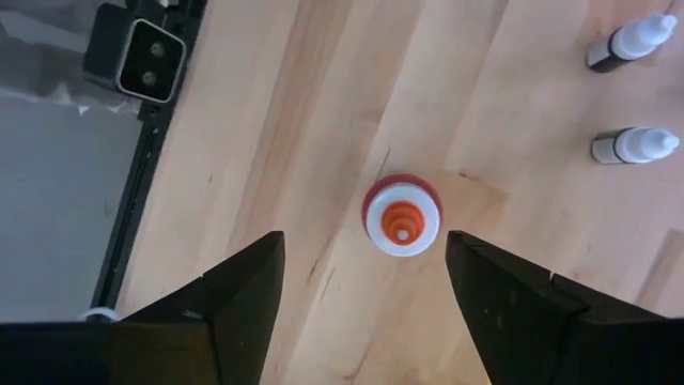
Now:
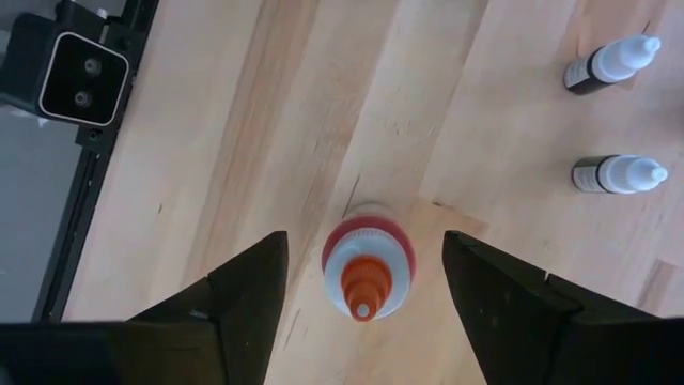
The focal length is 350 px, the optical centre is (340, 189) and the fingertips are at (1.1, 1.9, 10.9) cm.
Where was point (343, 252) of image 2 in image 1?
[380, 203]
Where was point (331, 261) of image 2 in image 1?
[370, 212]
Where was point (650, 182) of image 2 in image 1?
[662, 150]
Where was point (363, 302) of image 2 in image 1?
[403, 228]
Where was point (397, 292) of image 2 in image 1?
[429, 230]
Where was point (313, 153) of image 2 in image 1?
[348, 128]
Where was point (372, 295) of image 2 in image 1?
[410, 225]
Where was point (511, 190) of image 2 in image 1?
[533, 163]
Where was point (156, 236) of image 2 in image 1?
[207, 203]
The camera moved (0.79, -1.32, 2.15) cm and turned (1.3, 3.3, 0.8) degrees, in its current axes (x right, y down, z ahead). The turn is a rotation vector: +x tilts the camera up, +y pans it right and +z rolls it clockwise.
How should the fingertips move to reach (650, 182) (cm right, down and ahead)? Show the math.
In image 1: (662, 150)
Lens distortion: small
Without the rotation = (662, 150) rotated by (-1.3, -3.3, -0.8) degrees = (625, 156)
Shift in y = 156 − 182 = -26 px
Pixels from centre = 156 − 189 = -33 px
Depth = (focal length × move down − pixels from centre × move ahead) ÷ shift = (350 × (-1.32) − (-33) × 2.15) ÷ (-26) = (-462 − (-70.95)) ÷ (-26) = -391.05 ÷ (-26) = 15.0 cm
Right of the camera ≈ 13.5 cm
Down from the camera ≈ -0.3 cm
Offset = (right, down, depth) − fingertips = (13.5, -0.3, 15.0) − (1.1, 1.9, 10.9) = (12.4, -2.2, 4.1) cm
Between the fingers? no
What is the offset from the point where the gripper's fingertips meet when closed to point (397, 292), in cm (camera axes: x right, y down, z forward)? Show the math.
In image 1: (429, 230)
Lens distortion: small
Without the rotation = (429, 230) rotated by (-1.3, -3.3, -0.8) degrees = (409, 236)
Shift in y = 236 − 292 = -56 px
Pixels from centre = 236 − 189 = 47 px
Depth = (focal length × move down − pixels from centre × move ahead) ÷ shift = (350 × (-1.32) − 47 × 2.15) ÷ (-56) = (-462 − 101.05) ÷ (-56) = -563.05 ÷ (-56) = 10.1 cm
Right of the camera = (x − centre x) × depth ÷ focal length = (397 − 340) × 10.1 ÷ 350 = 1.6 cm
Down from the camera = (y − centre y) × depth ÷ focal length = (292 − 189) × 10.1 ÷ 350 = 3.0 cm
Offset = (right, down, depth) − fingertips = (1.6, 3.0, 10.1) − (1.1, 1.9, 10.9) = (0.5, 1.1, -0.8) cm
Between the fingers? yes
